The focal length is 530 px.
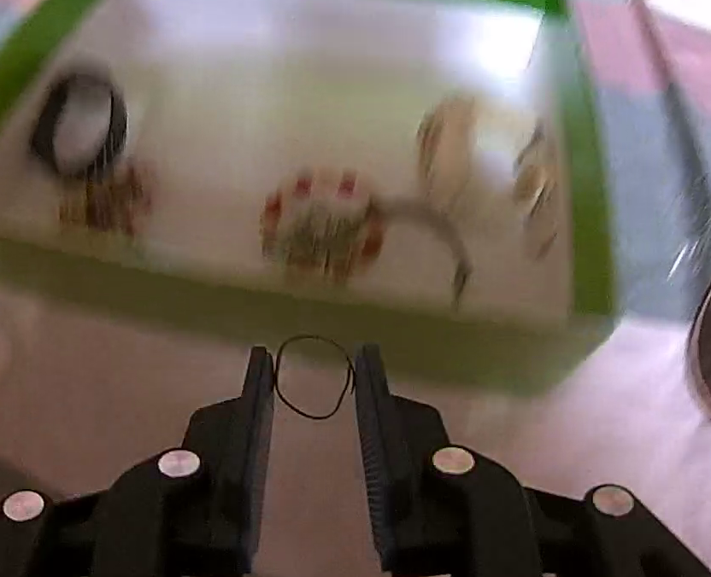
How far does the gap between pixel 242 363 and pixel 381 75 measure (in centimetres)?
17.8

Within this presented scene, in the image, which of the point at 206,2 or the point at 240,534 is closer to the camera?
the point at 240,534

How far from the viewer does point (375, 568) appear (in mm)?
174

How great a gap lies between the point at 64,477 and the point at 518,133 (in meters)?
0.26

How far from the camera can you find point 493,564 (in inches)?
2.34

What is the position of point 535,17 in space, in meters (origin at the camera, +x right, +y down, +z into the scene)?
(0.104, -0.149, 0.256)

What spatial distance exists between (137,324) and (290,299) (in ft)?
0.32

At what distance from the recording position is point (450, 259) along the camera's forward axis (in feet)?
0.75

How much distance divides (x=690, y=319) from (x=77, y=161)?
1.065 feet

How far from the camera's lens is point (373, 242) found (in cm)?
23.2

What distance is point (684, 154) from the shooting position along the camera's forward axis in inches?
9.72

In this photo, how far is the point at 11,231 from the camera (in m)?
0.15

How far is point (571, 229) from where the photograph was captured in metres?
0.19

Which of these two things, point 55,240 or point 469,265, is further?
point 469,265

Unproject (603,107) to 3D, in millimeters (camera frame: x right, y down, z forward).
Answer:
(150, -103, 275)

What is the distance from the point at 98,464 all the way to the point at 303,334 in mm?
103

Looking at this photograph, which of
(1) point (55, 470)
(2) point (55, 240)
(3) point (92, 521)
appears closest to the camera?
(3) point (92, 521)

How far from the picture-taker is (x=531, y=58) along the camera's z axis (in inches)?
10.97

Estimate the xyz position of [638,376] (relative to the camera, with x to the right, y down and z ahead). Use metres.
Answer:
(0.124, 0.041, 0.205)

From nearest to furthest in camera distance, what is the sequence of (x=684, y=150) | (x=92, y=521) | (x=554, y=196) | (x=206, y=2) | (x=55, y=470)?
(x=92, y=521) → (x=55, y=470) → (x=554, y=196) → (x=684, y=150) → (x=206, y=2)

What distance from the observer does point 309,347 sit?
0.19 m

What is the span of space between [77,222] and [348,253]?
0.13 metres

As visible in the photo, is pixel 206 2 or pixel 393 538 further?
pixel 206 2
